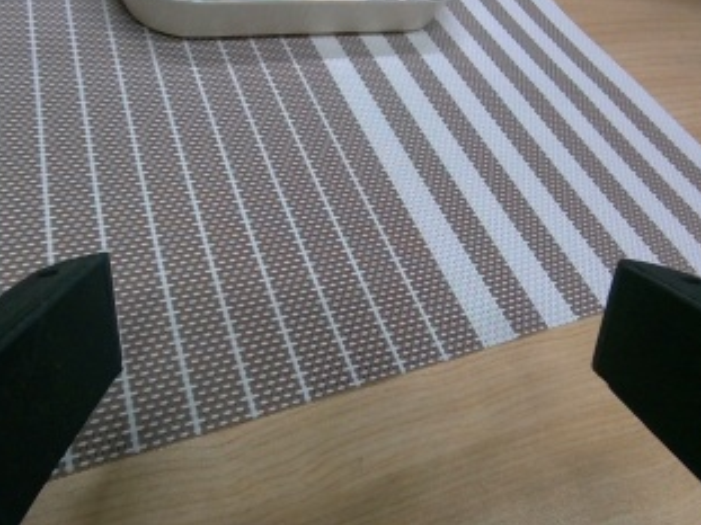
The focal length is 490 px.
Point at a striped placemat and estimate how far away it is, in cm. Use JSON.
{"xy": [366, 201], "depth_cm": 15.3}
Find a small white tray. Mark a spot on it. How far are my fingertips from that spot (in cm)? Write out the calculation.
Where the fingertips would meet: pixel (352, 289), depth ~ 11.4 cm
Small white tray: pixel (190, 12), depth ~ 17.1 cm
Forward = object depth - fingertip depth = 17.1 - 11.4 = 5.7 cm
Right of the fingertips ~ -5.2 cm
Down from the fingertips ~ -9.3 cm
Straight-line distance = sqrt(forward**2 + right**2 + down**2) = sqrt(5.7**2 + (-5.2)**2 + (-9.3)**2) = 12.1 cm
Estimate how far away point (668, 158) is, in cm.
19.8
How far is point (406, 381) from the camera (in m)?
0.121
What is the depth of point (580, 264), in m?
0.155
